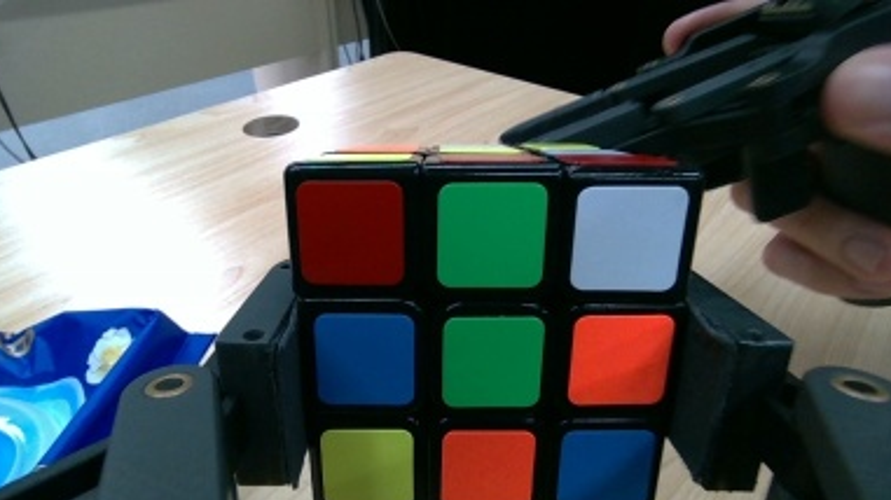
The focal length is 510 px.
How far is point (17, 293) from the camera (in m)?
0.273
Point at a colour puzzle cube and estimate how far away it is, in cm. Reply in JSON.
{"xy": [489, 260], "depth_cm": 7.4}
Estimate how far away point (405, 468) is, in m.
0.085
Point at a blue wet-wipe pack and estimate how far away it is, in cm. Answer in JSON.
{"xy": [24, 386], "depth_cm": 20.0}
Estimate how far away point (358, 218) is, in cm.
7.4
